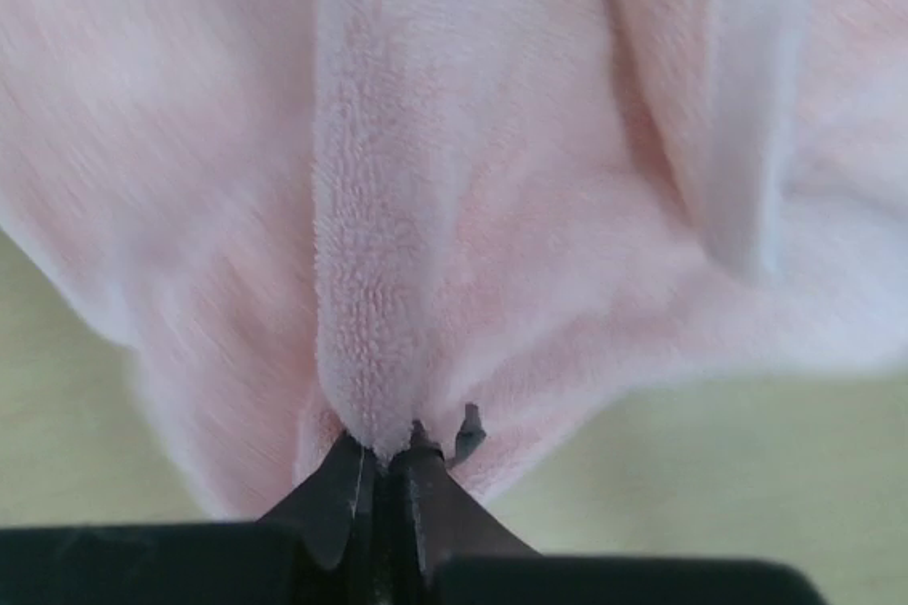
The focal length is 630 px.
What is the forward (approach-axis) distance from the jaw tips to the towel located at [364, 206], in mm?
39 mm

Sideways move to line up with the towel, please. Use mm.
left 5 mm

